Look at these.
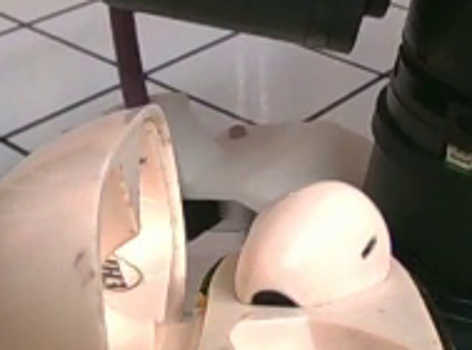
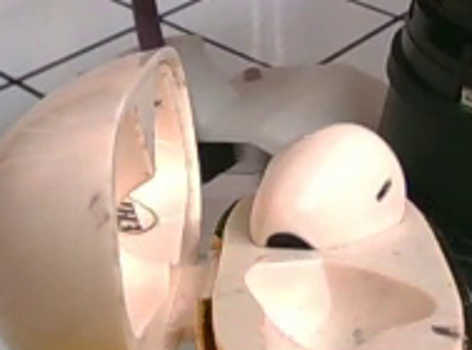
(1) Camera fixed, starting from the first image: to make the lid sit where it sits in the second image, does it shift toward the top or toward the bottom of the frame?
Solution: toward the top
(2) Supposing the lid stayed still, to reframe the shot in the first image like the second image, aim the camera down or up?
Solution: down
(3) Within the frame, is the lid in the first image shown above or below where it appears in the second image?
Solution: below
